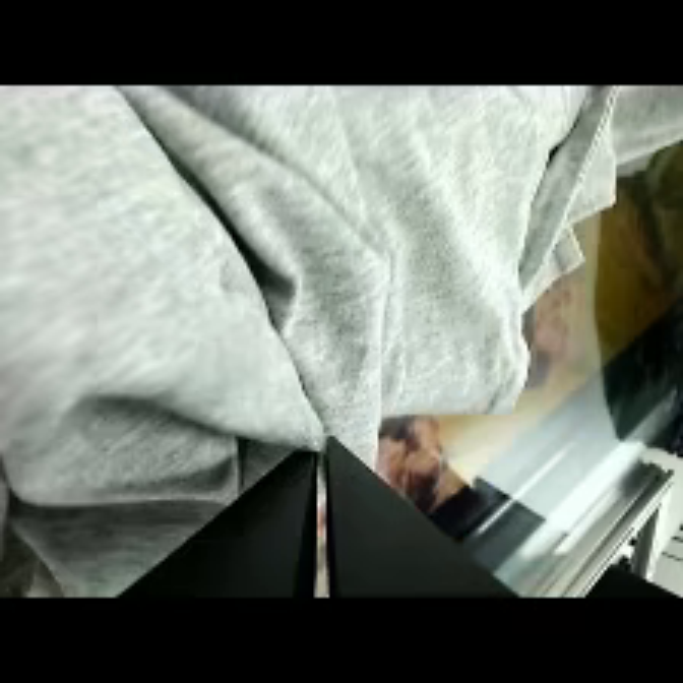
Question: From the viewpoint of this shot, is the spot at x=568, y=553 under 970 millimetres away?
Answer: Yes

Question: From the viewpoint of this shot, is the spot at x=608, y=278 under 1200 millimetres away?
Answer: Yes

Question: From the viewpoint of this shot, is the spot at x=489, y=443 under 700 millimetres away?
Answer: Yes

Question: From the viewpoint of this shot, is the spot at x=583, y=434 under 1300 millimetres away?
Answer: Yes

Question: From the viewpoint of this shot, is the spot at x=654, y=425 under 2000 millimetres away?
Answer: Yes

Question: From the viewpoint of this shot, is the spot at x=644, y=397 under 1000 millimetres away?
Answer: Yes

